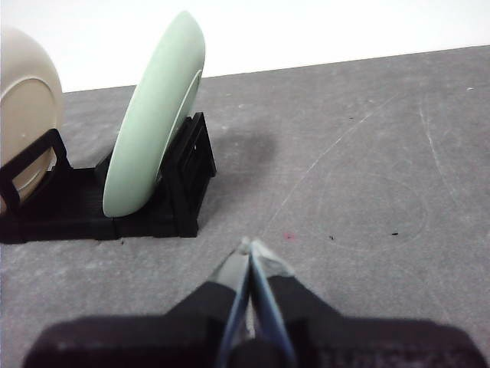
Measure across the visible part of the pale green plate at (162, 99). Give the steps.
True size ~ 17.9 cm
Edge pixels: (110, 216), (196, 23)
Size in the image = sqrt((196 - 110)**2 + (216 - 23)**2) = 211 px
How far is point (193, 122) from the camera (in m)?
0.346
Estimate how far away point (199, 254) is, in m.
0.306
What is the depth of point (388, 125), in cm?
45.9
